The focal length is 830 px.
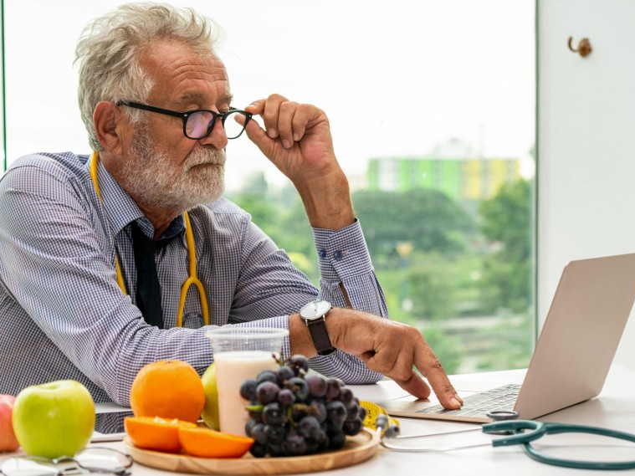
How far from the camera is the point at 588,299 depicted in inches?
51.7

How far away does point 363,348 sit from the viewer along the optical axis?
59.3 inches

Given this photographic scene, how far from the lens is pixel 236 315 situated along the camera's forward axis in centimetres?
213

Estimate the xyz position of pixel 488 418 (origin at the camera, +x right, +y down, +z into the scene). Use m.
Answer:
(0.25, 0.27, 1.24)

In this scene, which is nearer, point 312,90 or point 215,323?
point 215,323

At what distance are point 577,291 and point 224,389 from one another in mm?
565

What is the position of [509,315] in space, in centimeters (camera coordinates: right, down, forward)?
(86, 35, 374)

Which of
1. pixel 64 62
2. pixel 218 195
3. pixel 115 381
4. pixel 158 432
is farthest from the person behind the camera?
pixel 64 62

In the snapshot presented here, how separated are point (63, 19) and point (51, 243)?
5.13ft

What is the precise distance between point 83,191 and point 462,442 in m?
1.08

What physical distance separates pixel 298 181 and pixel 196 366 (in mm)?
684

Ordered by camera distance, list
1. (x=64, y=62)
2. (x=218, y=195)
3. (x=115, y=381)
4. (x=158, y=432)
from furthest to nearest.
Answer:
(x=64, y=62)
(x=218, y=195)
(x=115, y=381)
(x=158, y=432)

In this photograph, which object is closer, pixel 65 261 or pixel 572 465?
pixel 572 465

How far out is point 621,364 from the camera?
3.24 m

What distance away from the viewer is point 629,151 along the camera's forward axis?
128 inches

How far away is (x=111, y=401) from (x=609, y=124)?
242 cm

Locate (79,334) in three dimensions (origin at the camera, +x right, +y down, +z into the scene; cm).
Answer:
(-44, 18, 152)

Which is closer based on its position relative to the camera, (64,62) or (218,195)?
(218,195)

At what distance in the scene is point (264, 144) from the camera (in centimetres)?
203

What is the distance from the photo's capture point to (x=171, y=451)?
100 centimetres

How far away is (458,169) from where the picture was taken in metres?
3.61

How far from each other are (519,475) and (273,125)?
48.5 inches

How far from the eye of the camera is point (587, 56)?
339 cm
